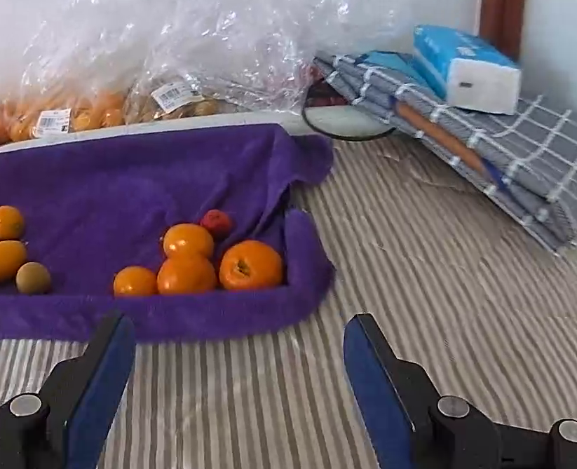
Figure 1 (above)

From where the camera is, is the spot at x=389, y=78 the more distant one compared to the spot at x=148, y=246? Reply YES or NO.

YES

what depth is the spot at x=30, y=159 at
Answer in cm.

39.2

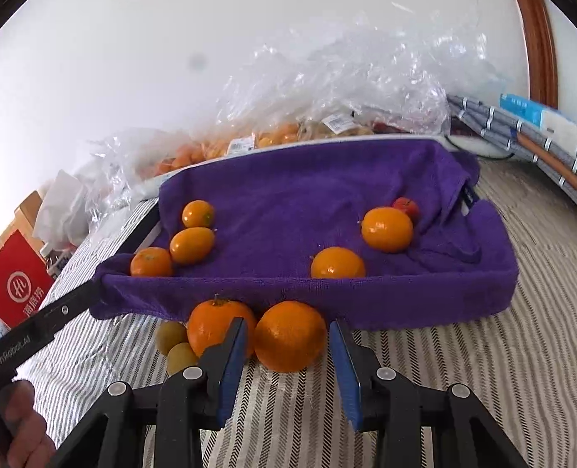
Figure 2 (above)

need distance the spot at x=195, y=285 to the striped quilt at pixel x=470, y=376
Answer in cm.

17.4

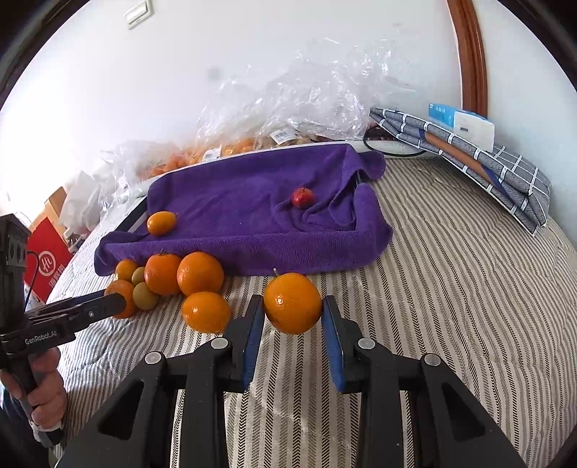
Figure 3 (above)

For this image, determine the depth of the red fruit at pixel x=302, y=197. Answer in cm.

23.1

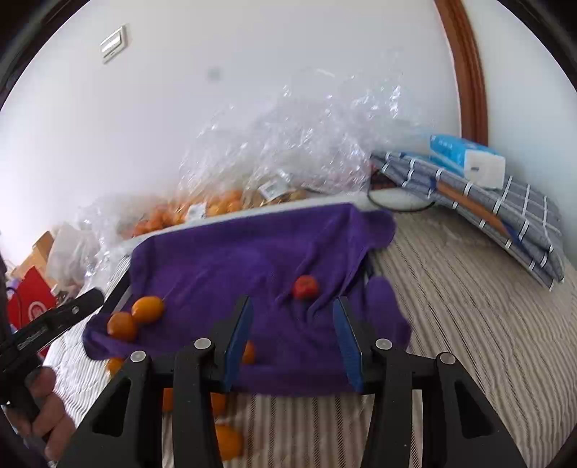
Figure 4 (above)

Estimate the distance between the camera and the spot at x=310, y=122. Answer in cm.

31.7

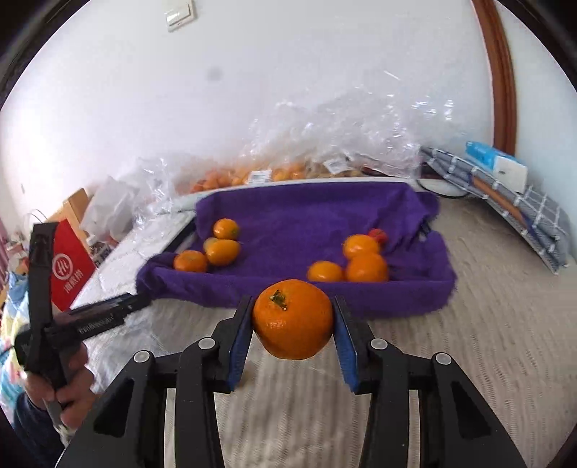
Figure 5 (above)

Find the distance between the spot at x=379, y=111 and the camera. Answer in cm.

33.1

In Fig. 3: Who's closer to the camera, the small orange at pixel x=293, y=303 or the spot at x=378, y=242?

small orange at pixel x=293, y=303

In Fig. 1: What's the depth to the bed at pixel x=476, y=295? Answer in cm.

29.8

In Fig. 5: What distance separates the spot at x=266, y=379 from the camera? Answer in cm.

15.2

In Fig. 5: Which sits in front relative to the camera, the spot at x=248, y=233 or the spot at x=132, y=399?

spot at x=132, y=399

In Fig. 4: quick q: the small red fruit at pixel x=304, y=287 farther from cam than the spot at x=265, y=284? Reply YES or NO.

NO

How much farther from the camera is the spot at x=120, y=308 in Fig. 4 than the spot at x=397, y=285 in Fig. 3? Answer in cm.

8.1

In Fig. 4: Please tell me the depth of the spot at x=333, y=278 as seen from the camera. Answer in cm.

21.1

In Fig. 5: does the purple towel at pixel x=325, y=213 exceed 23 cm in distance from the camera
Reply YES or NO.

YES

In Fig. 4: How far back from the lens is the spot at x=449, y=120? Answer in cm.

37.1

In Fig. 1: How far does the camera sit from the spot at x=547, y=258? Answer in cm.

32.1

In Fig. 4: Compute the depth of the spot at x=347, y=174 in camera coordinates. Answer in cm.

28.9

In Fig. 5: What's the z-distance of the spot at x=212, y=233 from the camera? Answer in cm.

32.6

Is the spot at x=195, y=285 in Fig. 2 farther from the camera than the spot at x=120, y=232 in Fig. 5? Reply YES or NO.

NO

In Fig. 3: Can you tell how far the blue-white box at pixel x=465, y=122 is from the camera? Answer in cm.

23.4

